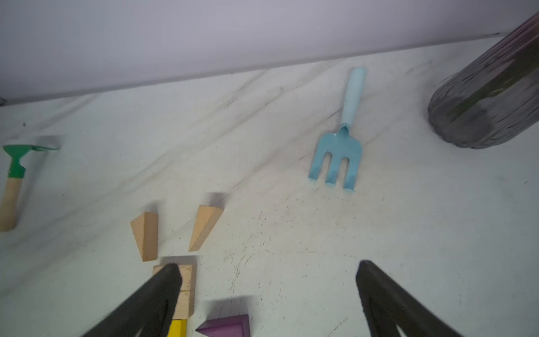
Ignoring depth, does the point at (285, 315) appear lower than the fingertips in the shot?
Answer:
Yes.
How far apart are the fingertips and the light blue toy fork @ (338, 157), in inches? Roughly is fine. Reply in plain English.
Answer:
Straight-line range from the fingertips to the light blue toy fork: 9 in.
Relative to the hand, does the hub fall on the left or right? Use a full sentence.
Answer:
With the gripper as reference, the hub sits to the left.
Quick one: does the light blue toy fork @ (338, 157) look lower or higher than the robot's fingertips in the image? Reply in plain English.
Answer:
In the image, the light blue toy fork @ (338, 157) appears higher than the robot's fingertips.
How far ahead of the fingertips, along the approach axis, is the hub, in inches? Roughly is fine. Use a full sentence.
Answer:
Counting only the direction the gripper points, the hub is ahead of the jaw tips by 4 in.
